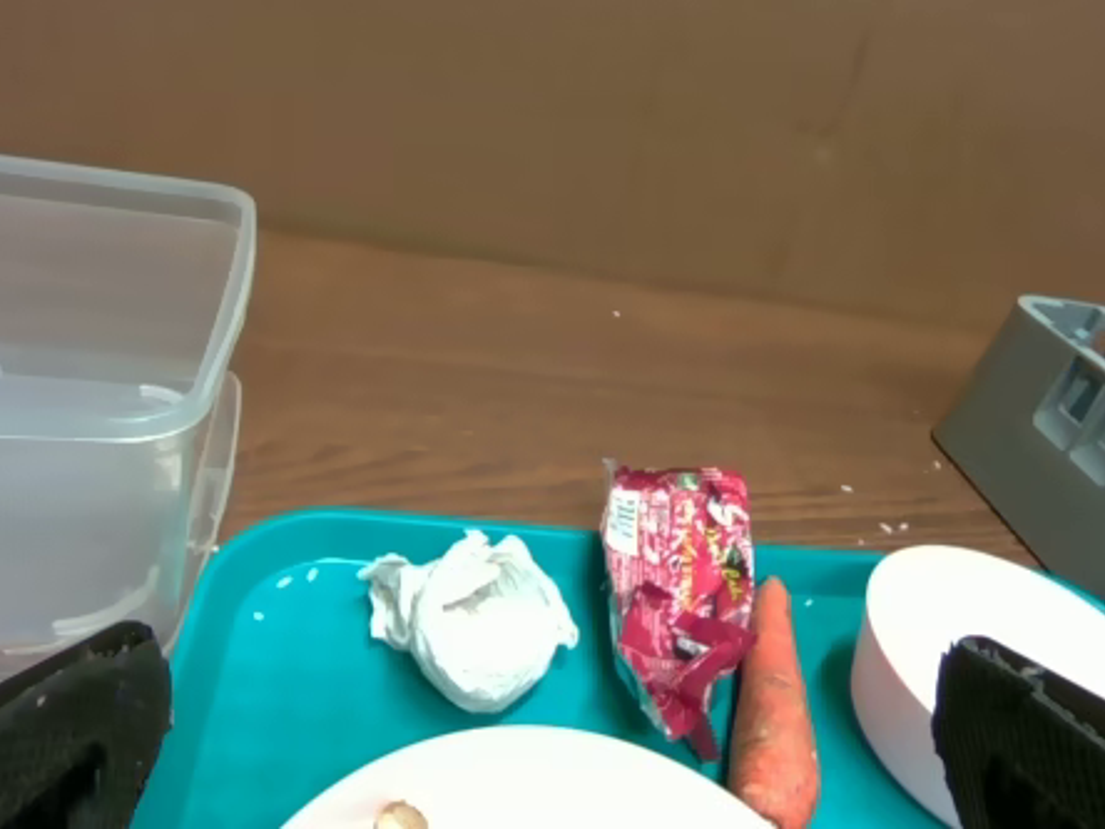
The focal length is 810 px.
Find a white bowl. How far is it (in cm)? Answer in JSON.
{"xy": [946, 593], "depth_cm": 33.8}
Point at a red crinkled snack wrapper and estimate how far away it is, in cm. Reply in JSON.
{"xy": [678, 521], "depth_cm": 34.6}
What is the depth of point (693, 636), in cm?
29.7
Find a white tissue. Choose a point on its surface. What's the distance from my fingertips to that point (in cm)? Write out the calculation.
Where the fingertips would meet: pixel (545, 669), depth ~ 9.5 cm
White tissue: pixel (466, 608), depth ~ 28.2 cm
Forward = object depth - fingertip depth = 28.2 - 9.5 = 18.7 cm
Right of the fingertips ~ -2.9 cm
Down from the fingertips ~ 4.5 cm
Total distance = sqrt(forward**2 + right**2 + down**2) = sqrt(18.7**2 + (-2.9)**2 + 4.5**2) = 19.5 cm
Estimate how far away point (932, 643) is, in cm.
29.9
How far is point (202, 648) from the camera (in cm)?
26.8
